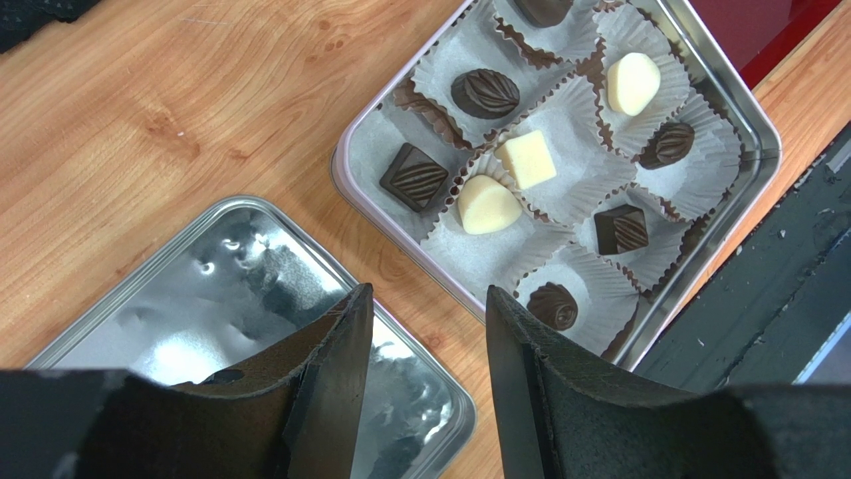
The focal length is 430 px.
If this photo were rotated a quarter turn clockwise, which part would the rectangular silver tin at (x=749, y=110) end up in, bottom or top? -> bottom
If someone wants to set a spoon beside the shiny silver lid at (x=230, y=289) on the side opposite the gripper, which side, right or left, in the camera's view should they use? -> left
